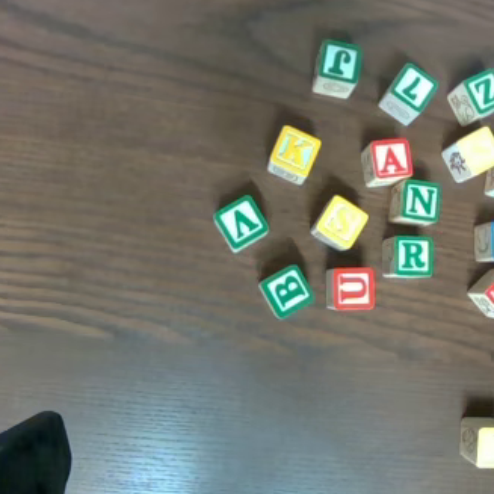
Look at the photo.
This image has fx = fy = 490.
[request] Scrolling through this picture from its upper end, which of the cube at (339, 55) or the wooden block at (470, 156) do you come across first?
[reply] the cube
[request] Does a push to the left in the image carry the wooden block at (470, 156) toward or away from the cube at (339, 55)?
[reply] toward
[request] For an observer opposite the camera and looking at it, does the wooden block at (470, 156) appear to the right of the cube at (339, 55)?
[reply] no
